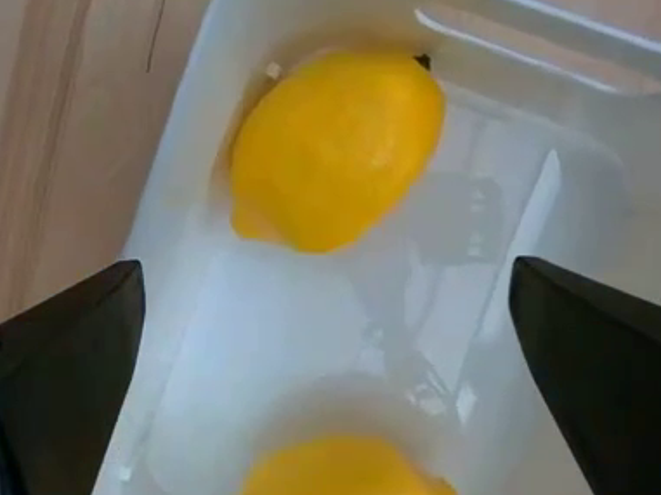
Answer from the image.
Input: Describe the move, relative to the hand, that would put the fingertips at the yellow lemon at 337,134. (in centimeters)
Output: right: 0.7 centimetres, up: 1.9 centimetres, forward: 4.4 centimetres
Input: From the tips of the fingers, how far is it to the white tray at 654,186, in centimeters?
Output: 13.8 centimetres
